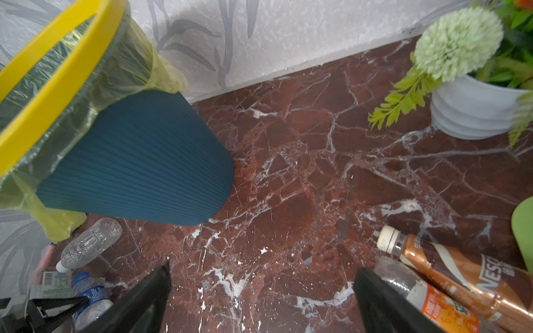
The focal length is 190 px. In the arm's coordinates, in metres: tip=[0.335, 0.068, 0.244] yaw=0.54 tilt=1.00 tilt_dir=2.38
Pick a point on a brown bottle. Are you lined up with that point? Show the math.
Brown bottle: at (474, 279)
Going straight down, the gripper lands at: (318, 275)
Gap right in the image ≈ 0.160 m
Gap up in the image ≈ -0.001 m
Image right, in the arm's axes = (cos(yaw), sin(yaw)) = (cos(0.54), sin(0.54)) = (0.858, 0.514)
Image up, in the arm's axes = (-sin(yaw), cos(yaw)) = (-0.514, 0.858)
Move = gap right × image right + gap up × image up = 0.160 × (0.858, 0.514) + (-0.001) × (-0.514, 0.858) = (0.138, 0.081) m
New position = tip + move = (0.335, 0.068) + (0.138, 0.081) = (0.473, 0.149) m
Length of the move = √(0.138² + 0.081²) = 0.160 m
Lined up (within 0.02 m)? 0.160 ≥ 0.02, so no
